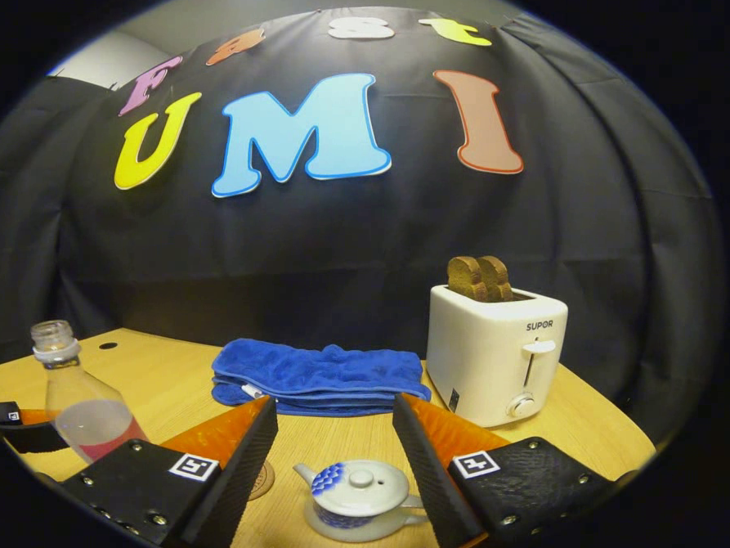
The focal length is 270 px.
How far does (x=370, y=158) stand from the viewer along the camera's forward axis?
16.35 inches

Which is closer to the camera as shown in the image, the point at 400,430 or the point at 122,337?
the point at 400,430

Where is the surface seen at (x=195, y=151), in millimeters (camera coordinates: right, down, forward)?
(-373, -329, 440)

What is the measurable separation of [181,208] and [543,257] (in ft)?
2.493

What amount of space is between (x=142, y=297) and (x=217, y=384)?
0.389m

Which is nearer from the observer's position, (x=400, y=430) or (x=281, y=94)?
(x=400, y=430)

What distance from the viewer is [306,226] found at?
44.5 cm

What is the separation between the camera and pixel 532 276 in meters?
0.435

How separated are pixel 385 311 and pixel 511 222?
12.23 inches

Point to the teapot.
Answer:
[360, 497]

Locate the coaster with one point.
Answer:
[261, 480]

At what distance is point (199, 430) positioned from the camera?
0.078 m

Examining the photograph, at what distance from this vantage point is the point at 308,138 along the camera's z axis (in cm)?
42.6

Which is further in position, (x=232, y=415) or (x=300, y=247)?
(x=300, y=247)

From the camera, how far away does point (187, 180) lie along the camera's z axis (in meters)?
0.444

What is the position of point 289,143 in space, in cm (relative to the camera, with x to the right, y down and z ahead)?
(-13.6, -28.9, 42.9)

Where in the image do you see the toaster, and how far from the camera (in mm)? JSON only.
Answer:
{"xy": [495, 354], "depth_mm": 219}

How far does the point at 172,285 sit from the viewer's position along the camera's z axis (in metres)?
0.465

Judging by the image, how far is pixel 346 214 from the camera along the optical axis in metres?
0.440

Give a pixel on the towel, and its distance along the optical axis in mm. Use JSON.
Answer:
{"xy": [320, 377], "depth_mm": 330}

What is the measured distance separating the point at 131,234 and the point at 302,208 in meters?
0.469
